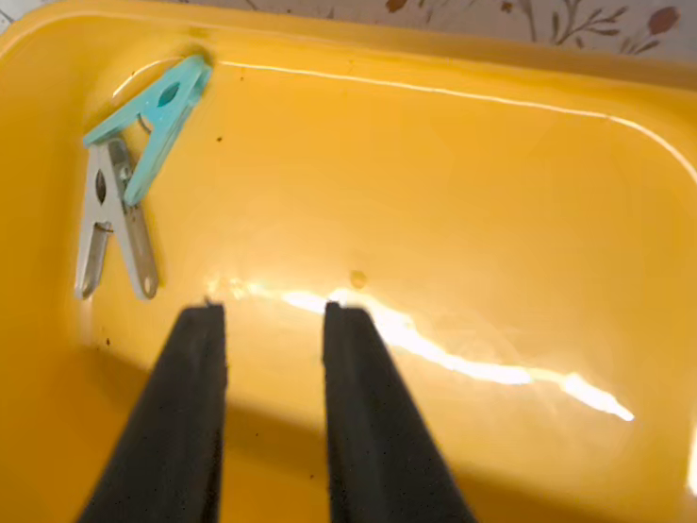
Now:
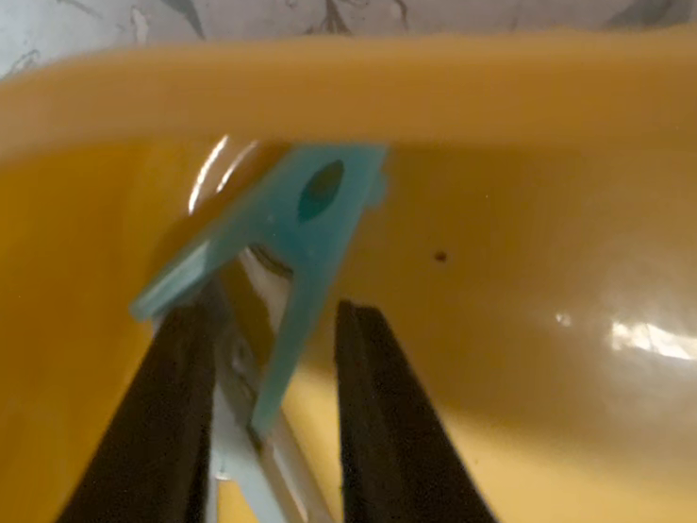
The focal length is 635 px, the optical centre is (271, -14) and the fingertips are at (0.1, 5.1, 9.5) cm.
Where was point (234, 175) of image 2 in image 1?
[136, 82]
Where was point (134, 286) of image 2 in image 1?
[83, 131]
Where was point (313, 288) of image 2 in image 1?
[158, 140]
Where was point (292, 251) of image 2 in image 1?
[152, 121]
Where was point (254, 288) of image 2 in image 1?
[135, 139]
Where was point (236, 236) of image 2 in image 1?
[131, 110]
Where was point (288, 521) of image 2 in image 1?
[133, 251]
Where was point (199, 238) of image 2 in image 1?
[115, 110]
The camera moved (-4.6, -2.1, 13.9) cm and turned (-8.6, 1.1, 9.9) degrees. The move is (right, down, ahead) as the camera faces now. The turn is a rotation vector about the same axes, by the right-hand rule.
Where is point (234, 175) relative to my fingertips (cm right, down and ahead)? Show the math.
Match in image 1: (136, 82)
Lens distortion: small
With the camera's turn undone = (136, 82) rotated by (8.6, -1.1, -9.9) degrees = (135, 9)
Parallax in y = 9 - 175 = -166 px
Pixels from centre = 9 - (-14) = 23 px
Depth = (focal length * move down - pixels from centre * move ahead) / parallax = (635 * (-2.1) - 23 * 13.9) / (-166) = (-1333.5 - 319.7) / (-166) = -1653.2 / (-166) = 10.0 cm
Right of the camera ≈ -0.6 cm
Down from the camera ≈ 2.8 cm
From the fingertips = (right, down, depth) - fingertips = (-0.6, 2.8, 10.0) - (0.1, 5.1, 9.5) = (-0.7, -2.3, 0.5) cm
If I closed now, would that point be between the fingertips? no
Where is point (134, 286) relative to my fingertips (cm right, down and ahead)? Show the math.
Match in image 1: (83, 131)
Lens distortion: small
With the camera's turn undone = (83, 131) rotated by (8.6, -1.1, -9.9) degrees = (94, 65)
Parallax in y = 65 - 286 = -221 px
Pixels from centre = 65 - (-14) = 79 px
Depth = (focal length * move down - pixels from centre * move ahead) / parallax = (635 * (-2.1) - 79 * 13.9) / (-221) = (-1333.5 - 1098.1) / (-221) = -2431.6 / (-221) = 11.0 cm
Right of the camera ≈ -2.4 cm
Down from the camera ≈ 4.9 cm
From the fingertips = (right, down, depth) - fingertips = (-2.4, 4.9, 11.0) - (0.1, 5.1, 9.5) = (-2.5, -0.2, 1.5) cm
If I closed now, would that point be between the fingertips? maybe
